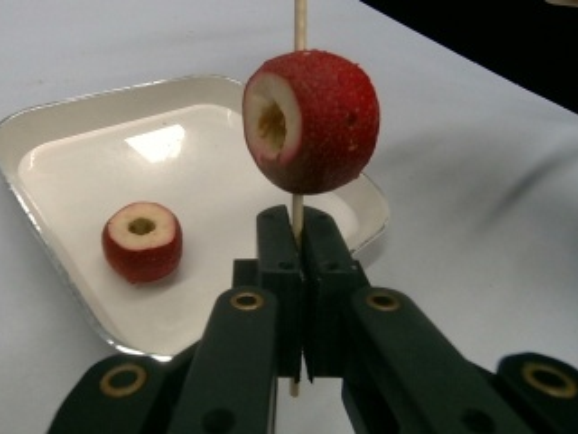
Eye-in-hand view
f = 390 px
Report the depth value at the spot at pixel <56, 322>. No need to be exact. -> 132 mm
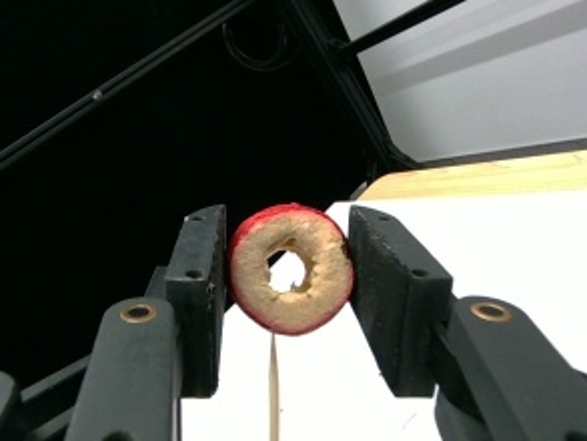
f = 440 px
Report the depth value at the spot at pixel <531, 65>. No need to be exact. -> 1432 mm
